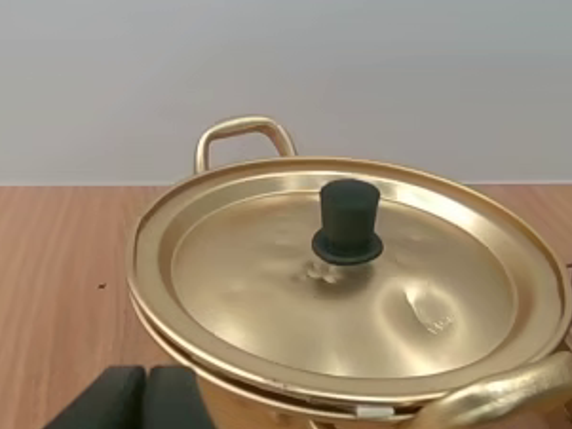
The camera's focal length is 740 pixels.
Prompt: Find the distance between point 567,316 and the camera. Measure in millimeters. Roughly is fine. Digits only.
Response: 263

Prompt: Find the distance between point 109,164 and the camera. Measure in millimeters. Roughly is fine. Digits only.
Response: 480

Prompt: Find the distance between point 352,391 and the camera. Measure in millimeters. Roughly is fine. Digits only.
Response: 223

